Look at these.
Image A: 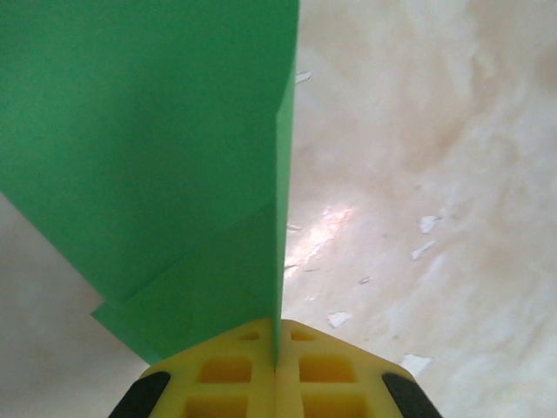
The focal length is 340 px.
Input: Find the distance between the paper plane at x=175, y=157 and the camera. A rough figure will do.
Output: About 91 mm.
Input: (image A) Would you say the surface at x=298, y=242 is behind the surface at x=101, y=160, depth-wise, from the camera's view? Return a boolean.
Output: True
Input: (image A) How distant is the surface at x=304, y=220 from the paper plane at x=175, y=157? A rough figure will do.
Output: About 43 mm.
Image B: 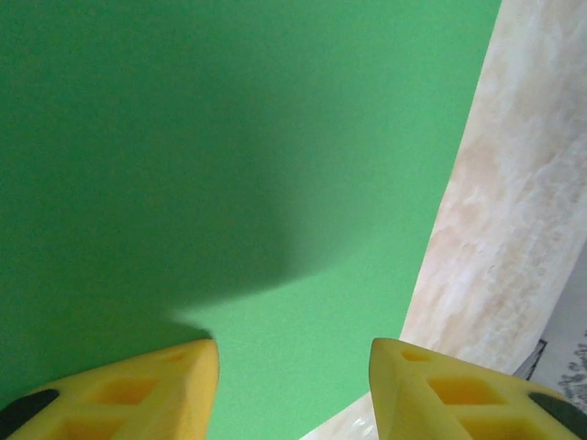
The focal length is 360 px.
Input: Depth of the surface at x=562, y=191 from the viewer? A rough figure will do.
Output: About 272 mm.
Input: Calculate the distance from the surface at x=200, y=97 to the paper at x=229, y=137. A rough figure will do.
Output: About 10 mm.
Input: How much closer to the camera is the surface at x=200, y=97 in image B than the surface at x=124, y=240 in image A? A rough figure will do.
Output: 24 mm.
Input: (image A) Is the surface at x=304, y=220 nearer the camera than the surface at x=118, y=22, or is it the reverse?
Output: The surface at x=118, y=22.
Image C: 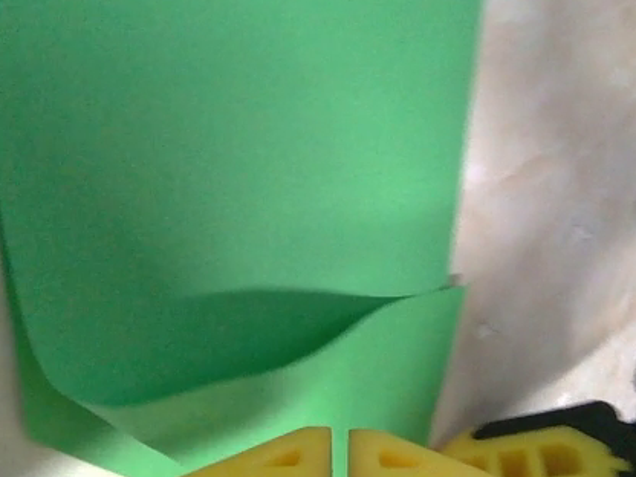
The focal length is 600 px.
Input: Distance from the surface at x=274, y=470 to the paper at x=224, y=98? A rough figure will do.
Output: About 55 mm.
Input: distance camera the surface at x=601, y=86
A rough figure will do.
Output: About 174 mm.
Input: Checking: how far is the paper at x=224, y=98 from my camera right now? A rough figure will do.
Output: About 93 mm.
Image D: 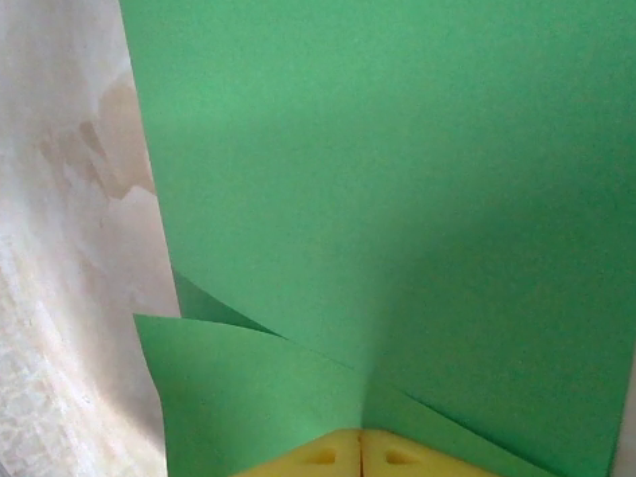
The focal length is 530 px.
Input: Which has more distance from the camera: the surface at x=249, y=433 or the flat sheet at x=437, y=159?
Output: The surface at x=249, y=433.
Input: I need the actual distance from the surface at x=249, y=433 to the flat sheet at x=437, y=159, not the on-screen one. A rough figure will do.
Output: About 78 mm.
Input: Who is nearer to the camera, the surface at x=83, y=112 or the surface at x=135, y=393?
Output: The surface at x=83, y=112.
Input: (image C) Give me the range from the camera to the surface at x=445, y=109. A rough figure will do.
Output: About 130 mm.
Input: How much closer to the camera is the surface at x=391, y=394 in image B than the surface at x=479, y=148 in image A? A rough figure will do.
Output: 52 mm.
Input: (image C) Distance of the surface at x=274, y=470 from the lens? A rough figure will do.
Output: About 76 mm.
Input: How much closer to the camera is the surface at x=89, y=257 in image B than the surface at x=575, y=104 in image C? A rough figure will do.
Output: 103 mm.
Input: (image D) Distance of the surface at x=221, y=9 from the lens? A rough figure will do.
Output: About 91 mm.
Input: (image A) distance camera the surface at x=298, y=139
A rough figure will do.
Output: About 104 mm.
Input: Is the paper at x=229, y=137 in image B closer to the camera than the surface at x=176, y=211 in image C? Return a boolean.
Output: True
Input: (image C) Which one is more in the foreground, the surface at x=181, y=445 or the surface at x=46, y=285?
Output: The surface at x=46, y=285.
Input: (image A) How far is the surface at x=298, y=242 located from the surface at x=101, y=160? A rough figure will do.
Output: About 60 mm.
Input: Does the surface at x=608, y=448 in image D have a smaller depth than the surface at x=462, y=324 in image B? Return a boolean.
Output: True
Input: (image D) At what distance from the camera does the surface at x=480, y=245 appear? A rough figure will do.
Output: About 64 mm.
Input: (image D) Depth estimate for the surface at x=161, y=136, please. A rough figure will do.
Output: About 117 mm.
